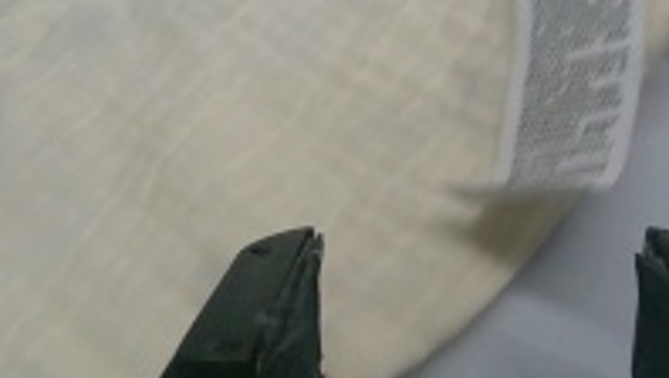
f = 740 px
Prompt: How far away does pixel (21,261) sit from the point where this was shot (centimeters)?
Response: 16.5 cm

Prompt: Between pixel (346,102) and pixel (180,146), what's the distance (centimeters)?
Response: 3.9 cm

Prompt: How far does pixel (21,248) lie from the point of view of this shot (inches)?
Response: 6.6 in

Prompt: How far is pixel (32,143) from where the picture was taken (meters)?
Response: 0.183 m

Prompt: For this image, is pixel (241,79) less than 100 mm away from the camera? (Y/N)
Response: N

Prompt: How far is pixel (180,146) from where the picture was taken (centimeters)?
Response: 17.4 cm

